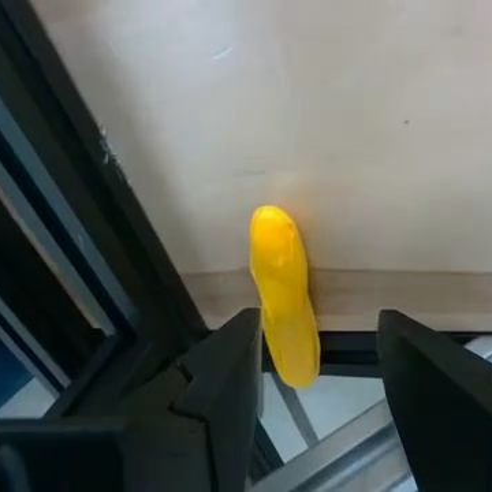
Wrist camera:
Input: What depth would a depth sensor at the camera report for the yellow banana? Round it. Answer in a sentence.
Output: From the lens, the yellow banana is about 5in away.
